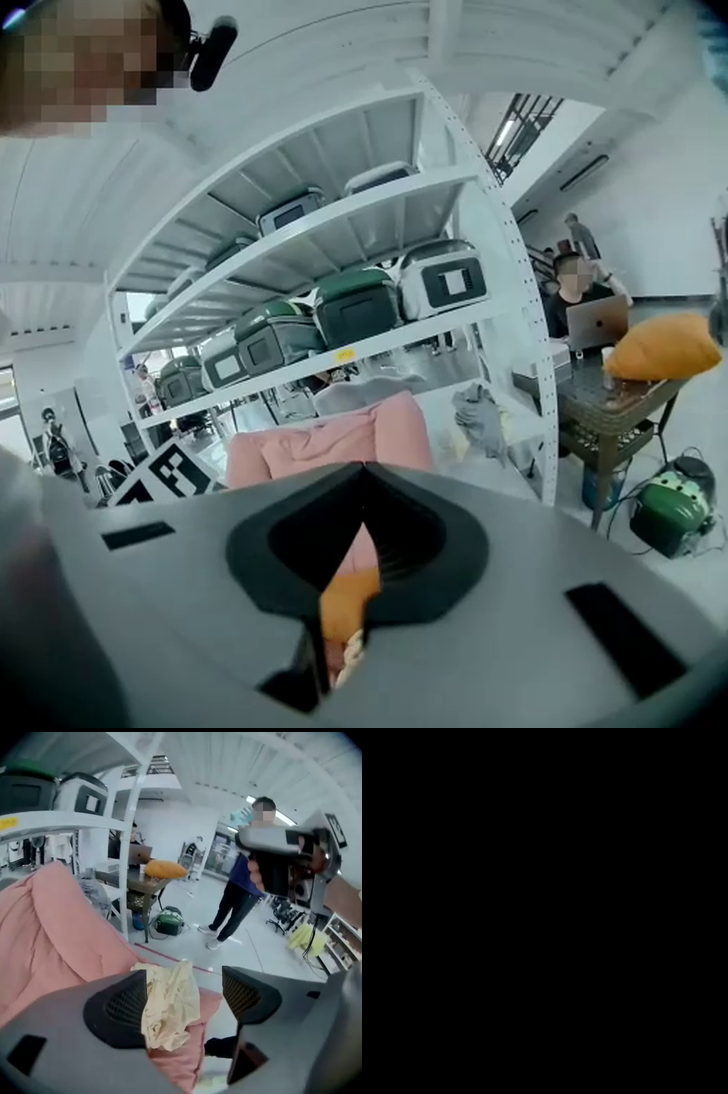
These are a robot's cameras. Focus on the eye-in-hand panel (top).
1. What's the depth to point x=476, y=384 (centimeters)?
65.2
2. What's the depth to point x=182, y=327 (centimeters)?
101.6
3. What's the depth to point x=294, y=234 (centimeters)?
58.5
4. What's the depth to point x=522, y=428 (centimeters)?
60.4
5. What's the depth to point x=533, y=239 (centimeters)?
371.9
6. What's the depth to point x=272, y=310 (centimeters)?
72.9
